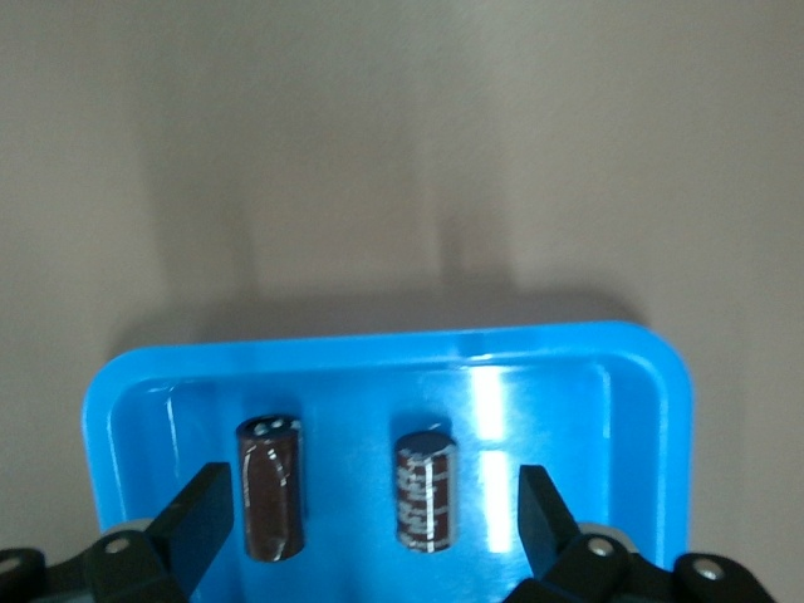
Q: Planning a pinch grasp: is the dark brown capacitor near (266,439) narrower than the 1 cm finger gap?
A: No
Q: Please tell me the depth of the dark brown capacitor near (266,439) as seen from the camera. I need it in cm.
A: 21.6 cm
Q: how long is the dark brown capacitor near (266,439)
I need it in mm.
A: 66 mm
